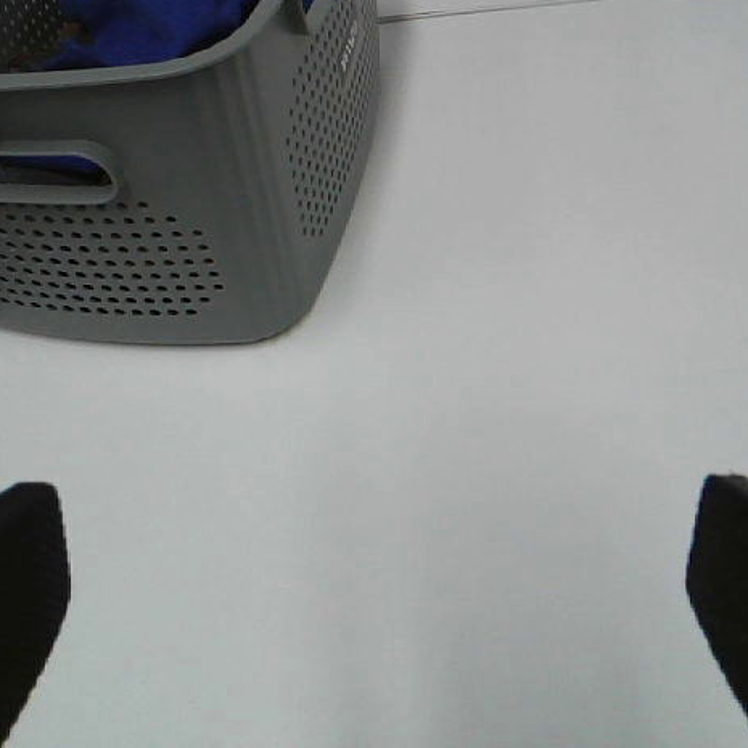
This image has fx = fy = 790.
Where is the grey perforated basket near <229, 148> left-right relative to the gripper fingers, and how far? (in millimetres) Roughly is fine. Looks like 63 mm left.
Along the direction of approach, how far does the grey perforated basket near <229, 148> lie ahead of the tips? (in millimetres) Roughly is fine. Still 260 mm.
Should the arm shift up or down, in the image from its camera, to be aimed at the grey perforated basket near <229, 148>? Direction: up.
